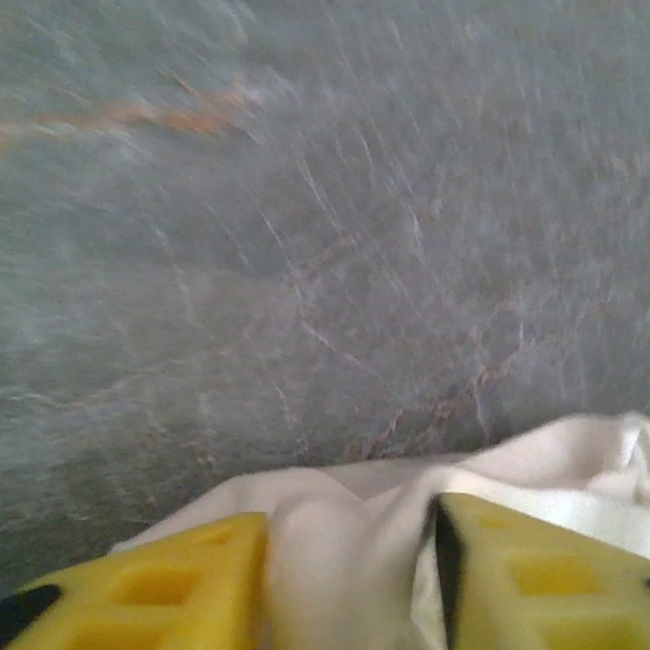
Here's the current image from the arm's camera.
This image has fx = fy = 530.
the cloth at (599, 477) ahead of fingertips along the gripper's pointing direction: 4.3 centimeters.
lateral correction for the cloth: Right.
